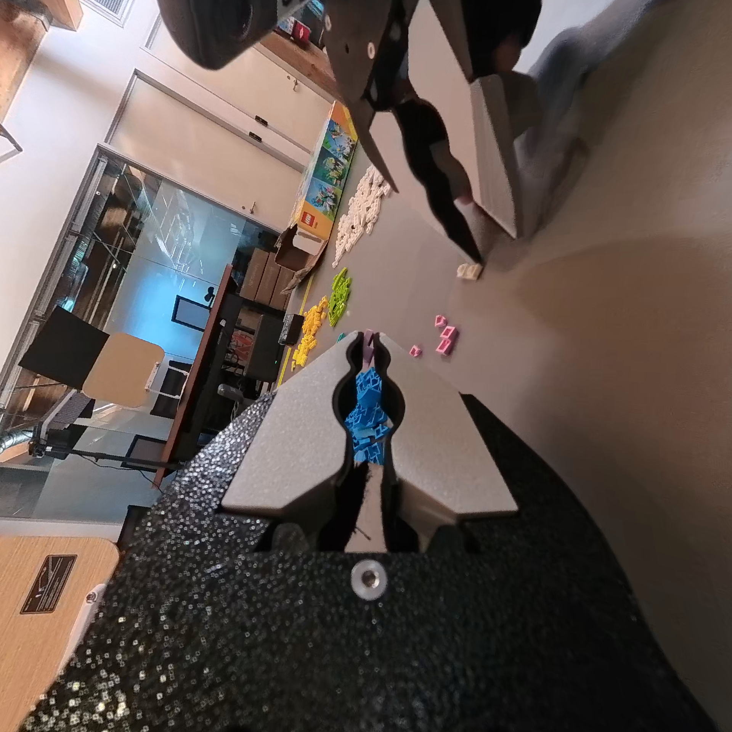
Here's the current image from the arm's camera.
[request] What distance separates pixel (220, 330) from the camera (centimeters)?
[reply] Looks like 167.9 centimeters.
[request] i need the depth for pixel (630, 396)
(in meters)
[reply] It's about 0.098 meters away.
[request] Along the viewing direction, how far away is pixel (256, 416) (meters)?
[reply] Looks like 0.087 meters.
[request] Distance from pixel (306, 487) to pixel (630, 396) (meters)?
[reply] roughly 0.104 meters
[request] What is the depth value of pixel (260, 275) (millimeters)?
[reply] 3952 millimeters or so.
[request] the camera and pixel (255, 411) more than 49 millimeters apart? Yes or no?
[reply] Yes.
